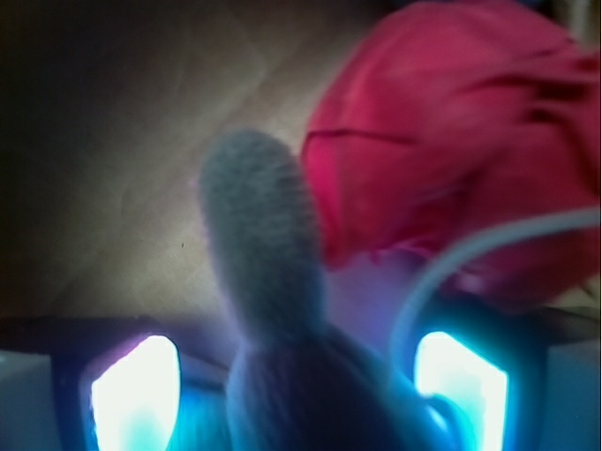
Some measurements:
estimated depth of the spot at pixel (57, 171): 2.6 in
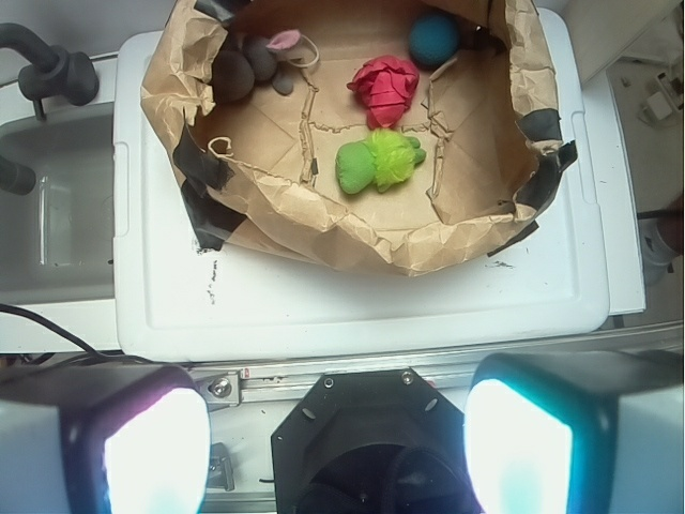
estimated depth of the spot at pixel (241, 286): 11.3 in
